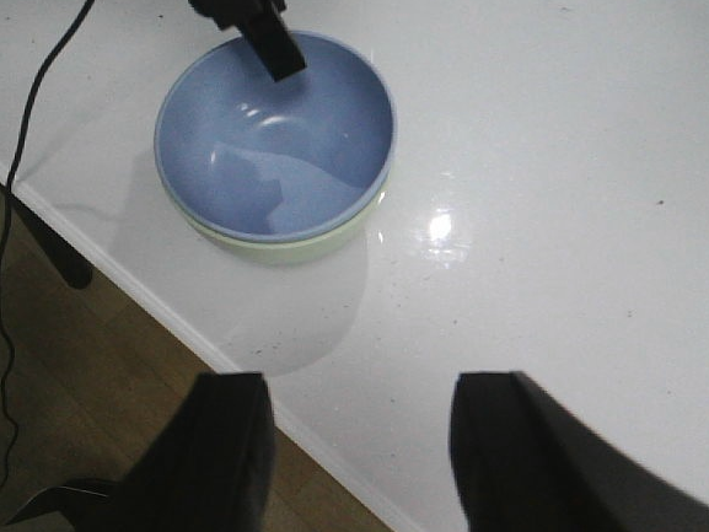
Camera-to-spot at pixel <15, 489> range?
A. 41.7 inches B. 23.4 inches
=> A. 41.7 inches
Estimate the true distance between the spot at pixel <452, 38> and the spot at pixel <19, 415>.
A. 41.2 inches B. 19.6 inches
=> A. 41.2 inches
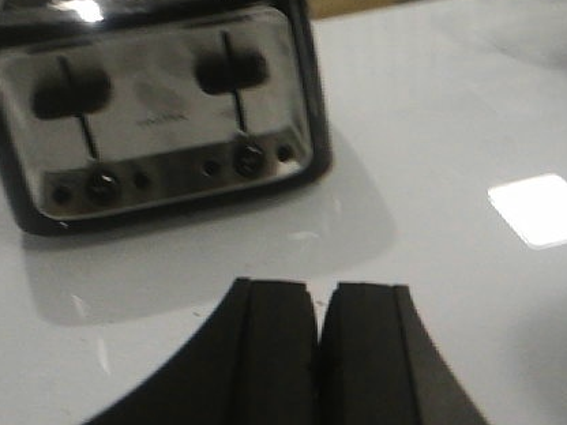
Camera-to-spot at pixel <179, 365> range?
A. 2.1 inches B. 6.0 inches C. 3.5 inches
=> C. 3.5 inches
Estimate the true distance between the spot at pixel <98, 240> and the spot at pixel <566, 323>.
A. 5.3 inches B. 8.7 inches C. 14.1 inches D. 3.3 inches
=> C. 14.1 inches
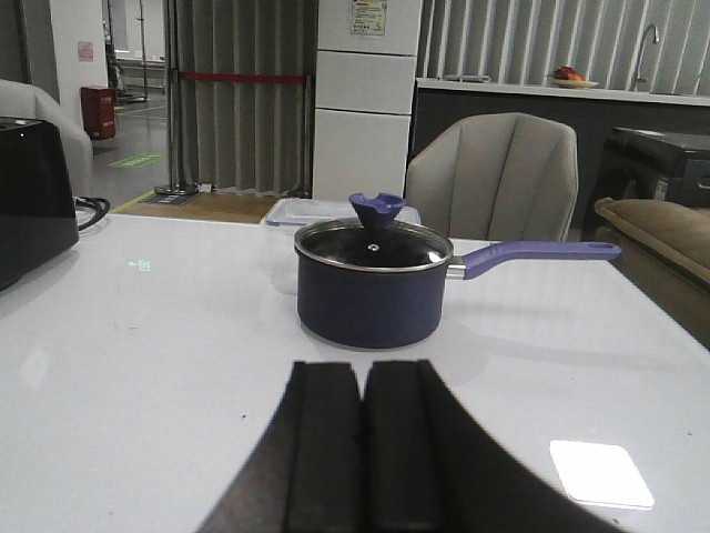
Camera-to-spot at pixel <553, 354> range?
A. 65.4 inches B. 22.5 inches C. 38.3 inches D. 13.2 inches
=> B. 22.5 inches
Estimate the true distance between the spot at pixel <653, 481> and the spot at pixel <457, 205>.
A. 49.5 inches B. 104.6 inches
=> A. 49.5 inches
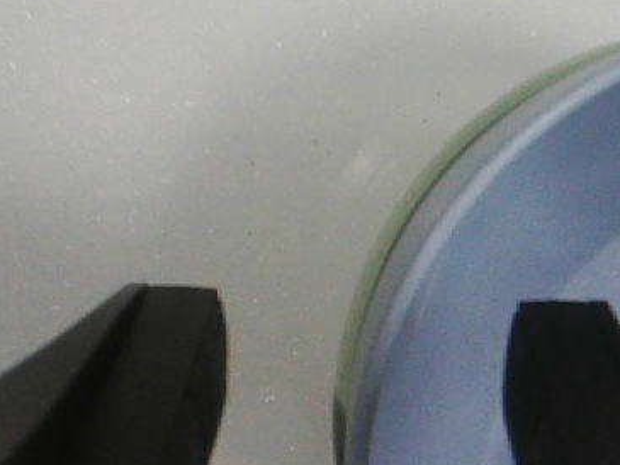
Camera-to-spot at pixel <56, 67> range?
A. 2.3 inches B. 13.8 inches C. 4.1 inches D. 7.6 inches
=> D. 7.6 inches
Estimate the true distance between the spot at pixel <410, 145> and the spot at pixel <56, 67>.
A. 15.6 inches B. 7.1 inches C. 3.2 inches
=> C. 3.2 inches
